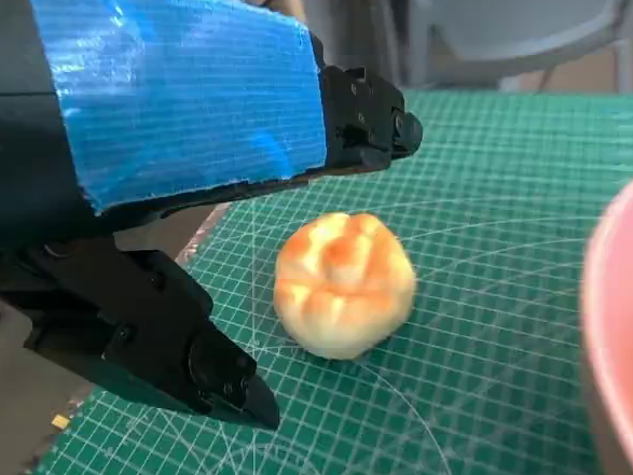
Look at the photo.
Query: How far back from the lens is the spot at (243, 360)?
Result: Approximately 0.100 m.
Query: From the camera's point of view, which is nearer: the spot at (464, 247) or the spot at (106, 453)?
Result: The spot at (106, 453).
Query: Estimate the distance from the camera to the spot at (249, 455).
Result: Approximately 0.197 m.
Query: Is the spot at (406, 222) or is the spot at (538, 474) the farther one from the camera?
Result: The spot at (406, 222).
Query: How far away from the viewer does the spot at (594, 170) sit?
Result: Approximately 0.266 m.
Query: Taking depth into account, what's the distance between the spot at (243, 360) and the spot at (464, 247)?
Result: Approximately 0.185 m.
